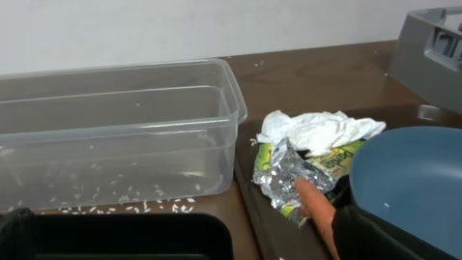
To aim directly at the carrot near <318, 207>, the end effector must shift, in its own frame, down.
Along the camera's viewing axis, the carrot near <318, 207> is 271 millimetres out.
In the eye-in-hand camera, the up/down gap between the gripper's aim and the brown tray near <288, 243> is 144 millimetres down.
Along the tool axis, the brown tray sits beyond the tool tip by 119 millimetres.
